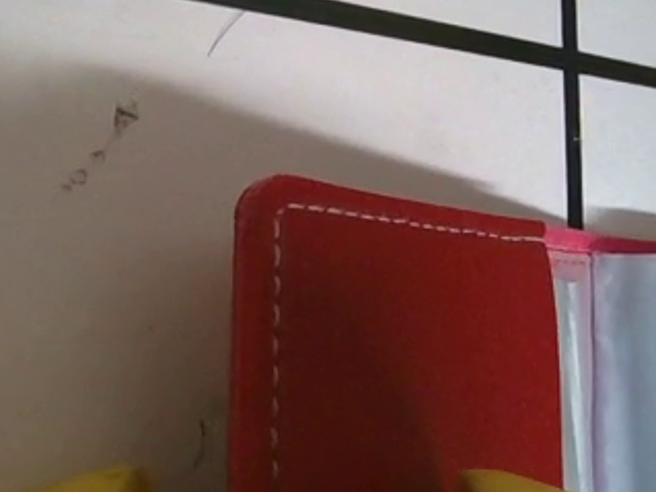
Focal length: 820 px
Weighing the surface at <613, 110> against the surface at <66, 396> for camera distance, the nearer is the surface at <66, 396>.
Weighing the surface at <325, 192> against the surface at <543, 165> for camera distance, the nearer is the surface at <325, 192>.
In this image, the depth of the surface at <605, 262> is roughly 138 millimetres.
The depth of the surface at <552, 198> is 137 millimetres.
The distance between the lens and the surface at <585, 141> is 142 millimetres.
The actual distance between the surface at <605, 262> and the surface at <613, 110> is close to 29 millimetres.
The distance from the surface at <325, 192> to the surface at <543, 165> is 61 millimetres.
